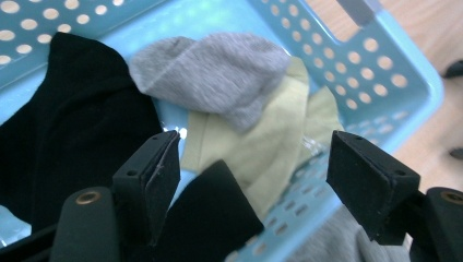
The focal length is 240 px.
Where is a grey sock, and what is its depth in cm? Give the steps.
Location: (216, 74)
Edges: (191, 109), (221, 33)
Span in the image = √((221 − 191)² + (109 − 33)²) = 82 px
True span ≈ 5.0 cm
Distance from the camera = focal length × true span ÷ span in the image = 240 × 5.0 ÷ 82 = 14.6 cm
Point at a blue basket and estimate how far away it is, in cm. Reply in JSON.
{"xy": [381, 79], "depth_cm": 16.5}
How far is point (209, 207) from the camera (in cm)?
16.9
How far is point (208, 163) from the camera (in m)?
0.18
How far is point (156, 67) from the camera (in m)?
0.19
